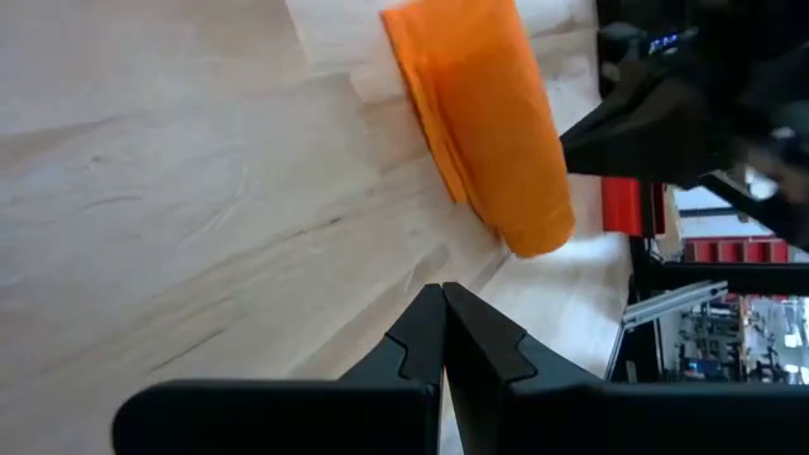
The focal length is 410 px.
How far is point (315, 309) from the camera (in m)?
0.15
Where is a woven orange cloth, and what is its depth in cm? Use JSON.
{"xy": [459, 39], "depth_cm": 19.3}
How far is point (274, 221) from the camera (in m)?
0.14
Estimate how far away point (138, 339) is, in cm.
10.5
